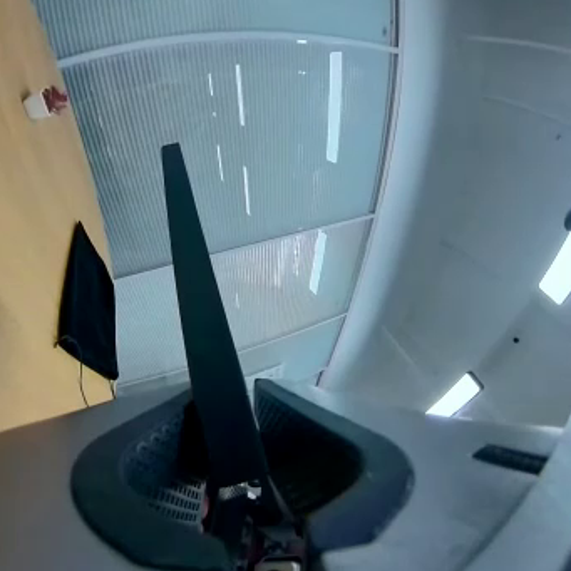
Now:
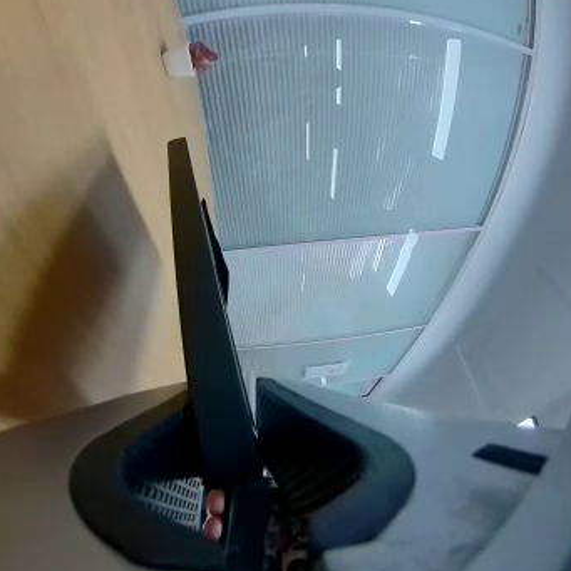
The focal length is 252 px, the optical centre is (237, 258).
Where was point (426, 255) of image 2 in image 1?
[335, 250]
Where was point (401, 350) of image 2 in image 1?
[331, 341]
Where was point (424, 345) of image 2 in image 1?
[352, 332]
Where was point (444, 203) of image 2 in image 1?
[332, 198]
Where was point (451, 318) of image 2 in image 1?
[369, 302]
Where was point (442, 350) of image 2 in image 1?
[371, 333]
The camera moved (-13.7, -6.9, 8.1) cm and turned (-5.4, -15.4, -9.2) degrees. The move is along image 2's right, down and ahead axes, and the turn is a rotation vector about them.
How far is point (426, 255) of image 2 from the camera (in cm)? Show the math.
Same point in image 1: (335, 250)
Lens distortion: too large to triangulate
Depth by eye ~ 151.1 cm
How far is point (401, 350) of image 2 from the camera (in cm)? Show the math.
Same point in image 1: (331, 341)
Lens distortion: too large to triangulate
Depth by eye ~ 237.4 cm
